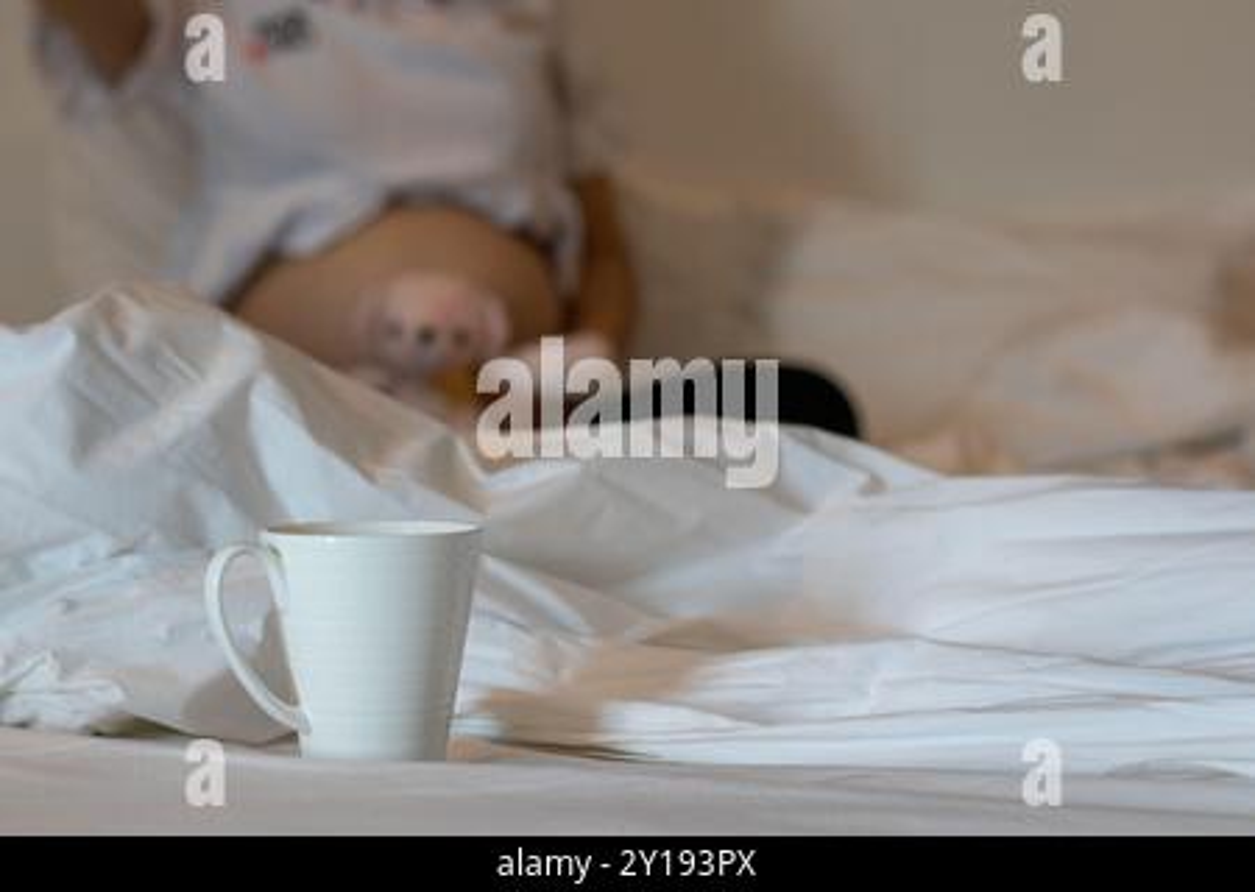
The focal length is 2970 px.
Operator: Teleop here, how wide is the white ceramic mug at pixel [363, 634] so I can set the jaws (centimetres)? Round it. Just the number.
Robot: 10
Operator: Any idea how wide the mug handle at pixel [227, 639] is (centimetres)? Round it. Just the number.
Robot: 3
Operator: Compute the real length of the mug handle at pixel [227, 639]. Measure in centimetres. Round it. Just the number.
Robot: 8
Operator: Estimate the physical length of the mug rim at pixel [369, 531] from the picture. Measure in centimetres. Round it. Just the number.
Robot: 9
